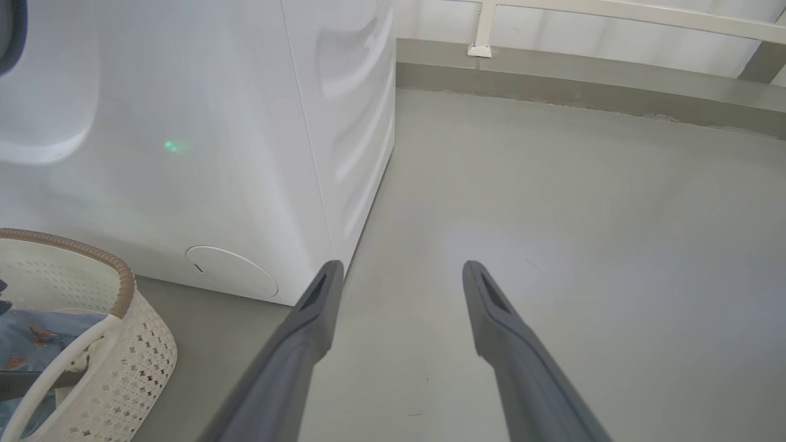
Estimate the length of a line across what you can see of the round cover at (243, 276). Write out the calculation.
True size: about 10.6 cm
Edge pixels: (186, 258), (278, 288)
Size in the image = sqrt((278 - 186)^2 + (288 - 258)^2) = 97 px
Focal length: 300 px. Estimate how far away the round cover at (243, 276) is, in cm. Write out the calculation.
Distance from the camera = focal length * true size / size in the image = 300 * 10.6 / 97 = 32.8 cm
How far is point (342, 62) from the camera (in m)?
0.276
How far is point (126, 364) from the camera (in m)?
0.254
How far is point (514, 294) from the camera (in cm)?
40.4
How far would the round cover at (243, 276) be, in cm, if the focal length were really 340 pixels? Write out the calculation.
Distance from the camera = focal length * true size / size in the image = 340 * 10.6 / 97 = 37.2 cm
